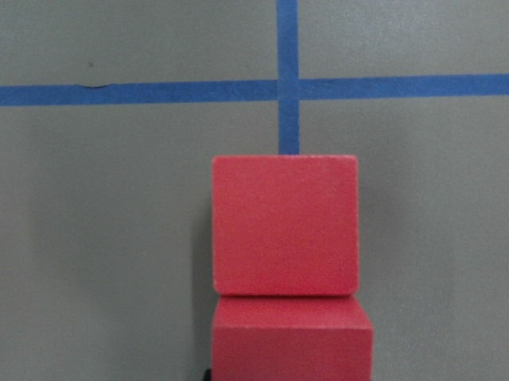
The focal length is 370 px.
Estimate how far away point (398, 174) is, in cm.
17.5
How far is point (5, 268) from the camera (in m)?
0.189
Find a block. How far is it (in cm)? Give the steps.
Location: (285, 214)
Edges: (213, 225), (357, 225)
Span in the image = 357 − 213 = 144 px
Actual span ≈ 5.1 cm
Depth = focal length × actual span / span in the image = 370 × 5.1 / 144 = 13.1 cm
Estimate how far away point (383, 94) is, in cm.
17.5
